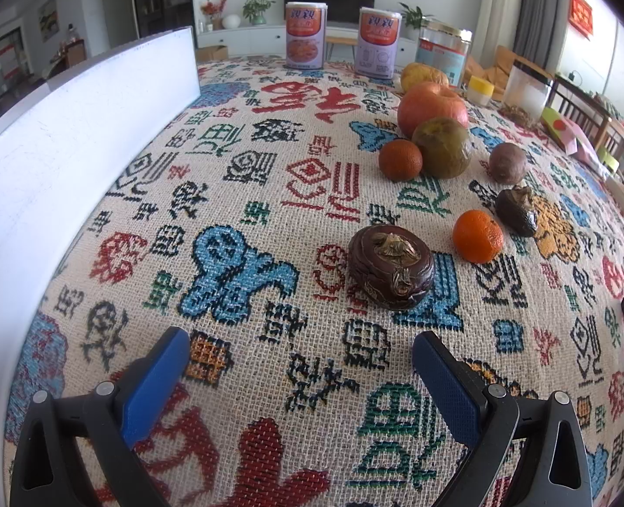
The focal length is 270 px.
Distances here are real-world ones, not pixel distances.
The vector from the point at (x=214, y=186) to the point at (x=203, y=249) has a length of 0.055 meters.
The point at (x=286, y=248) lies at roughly 0.145 meters from the camera.
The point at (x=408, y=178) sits 0.179 meters from the camera.
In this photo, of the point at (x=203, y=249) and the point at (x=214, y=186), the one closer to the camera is the point at (x=203, y=249).
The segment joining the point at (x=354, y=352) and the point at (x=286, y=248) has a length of 0.066 meters.
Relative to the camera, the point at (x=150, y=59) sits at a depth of 0.168 meters.
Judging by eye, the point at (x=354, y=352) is 0.112 meters from the camera.
